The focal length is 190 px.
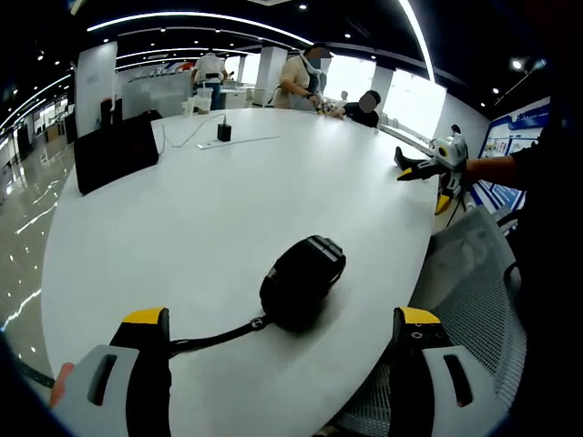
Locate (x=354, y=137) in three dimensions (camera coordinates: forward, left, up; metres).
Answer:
(1.010, -0.391, 0.496)

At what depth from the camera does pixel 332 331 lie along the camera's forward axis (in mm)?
192

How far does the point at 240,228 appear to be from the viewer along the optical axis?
0.29 metres

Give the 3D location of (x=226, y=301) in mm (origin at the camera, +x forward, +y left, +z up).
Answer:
(194, 69, -89)

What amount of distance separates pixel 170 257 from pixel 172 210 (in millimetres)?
100

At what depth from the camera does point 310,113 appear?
141.5 centimetres

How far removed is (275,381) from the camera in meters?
0.14

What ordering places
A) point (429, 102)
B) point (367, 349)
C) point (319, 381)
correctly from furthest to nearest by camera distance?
point (429, 102), point (367, 349), point (319, 381)

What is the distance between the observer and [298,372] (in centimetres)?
14.7

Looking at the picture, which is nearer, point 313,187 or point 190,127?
point 313,187

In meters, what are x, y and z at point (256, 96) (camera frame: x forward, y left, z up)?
(4.735, 0.926, 3.666)

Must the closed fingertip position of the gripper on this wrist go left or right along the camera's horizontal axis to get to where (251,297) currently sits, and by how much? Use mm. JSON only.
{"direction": "left", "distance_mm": 45}

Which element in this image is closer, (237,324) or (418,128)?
(237,324)

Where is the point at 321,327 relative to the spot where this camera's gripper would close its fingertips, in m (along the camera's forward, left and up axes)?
(0.077, -0.034, -0.061)

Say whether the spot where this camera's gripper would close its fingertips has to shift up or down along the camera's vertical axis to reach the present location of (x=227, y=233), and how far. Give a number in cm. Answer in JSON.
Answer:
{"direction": "up", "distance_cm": 4.1}

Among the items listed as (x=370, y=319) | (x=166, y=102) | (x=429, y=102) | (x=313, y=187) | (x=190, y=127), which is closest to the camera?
(x=370, y=319)

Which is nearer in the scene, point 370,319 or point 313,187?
point 370,319

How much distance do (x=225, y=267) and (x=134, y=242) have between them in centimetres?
15.0

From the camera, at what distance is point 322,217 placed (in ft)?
1.14

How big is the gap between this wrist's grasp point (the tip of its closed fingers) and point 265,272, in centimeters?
12.8

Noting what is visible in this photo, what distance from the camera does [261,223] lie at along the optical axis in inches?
11.99

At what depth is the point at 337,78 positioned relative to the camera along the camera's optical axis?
182.44 inches

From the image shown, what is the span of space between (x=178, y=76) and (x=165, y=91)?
0.455 feet

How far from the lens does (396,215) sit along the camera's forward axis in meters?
0.41

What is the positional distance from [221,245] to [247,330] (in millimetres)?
125

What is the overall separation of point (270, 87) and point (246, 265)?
20.643ft

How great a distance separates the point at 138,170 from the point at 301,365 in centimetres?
50.8
